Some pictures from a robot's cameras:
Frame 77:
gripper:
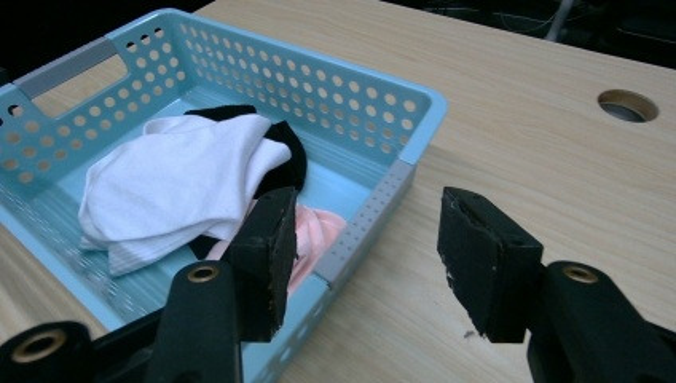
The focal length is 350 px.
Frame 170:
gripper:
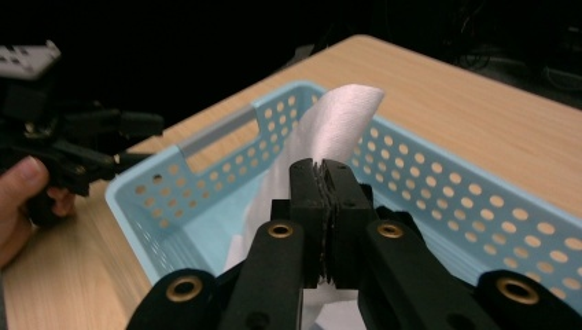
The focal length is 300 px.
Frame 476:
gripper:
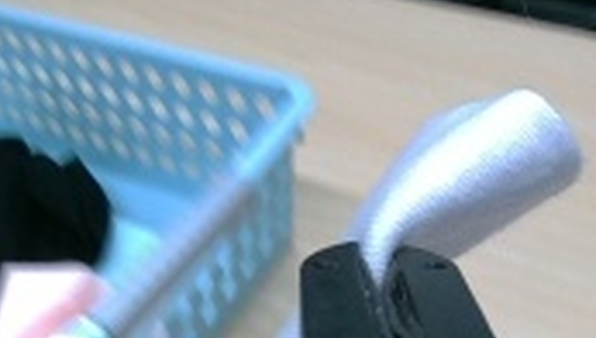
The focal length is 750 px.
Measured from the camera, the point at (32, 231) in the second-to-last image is 0.308 m away.
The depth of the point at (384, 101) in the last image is 0.462 m.
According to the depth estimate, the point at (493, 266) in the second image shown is 0.233 m from the camera.
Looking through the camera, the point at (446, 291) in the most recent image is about 0.094 m away.
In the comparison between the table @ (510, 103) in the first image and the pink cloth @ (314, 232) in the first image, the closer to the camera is the pink cloth.
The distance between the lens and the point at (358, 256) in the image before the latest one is 0.079 m.
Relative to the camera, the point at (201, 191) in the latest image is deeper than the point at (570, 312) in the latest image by 0.054 m.
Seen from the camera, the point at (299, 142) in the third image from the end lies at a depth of 0.297 m.
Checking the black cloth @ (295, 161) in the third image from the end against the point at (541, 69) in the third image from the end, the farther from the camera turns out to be the point at (541, 69) in the third image from the end.
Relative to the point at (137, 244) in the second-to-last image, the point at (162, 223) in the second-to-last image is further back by 0.083 m.
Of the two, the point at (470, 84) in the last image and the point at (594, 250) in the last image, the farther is the point at (470, 84) in the last image.
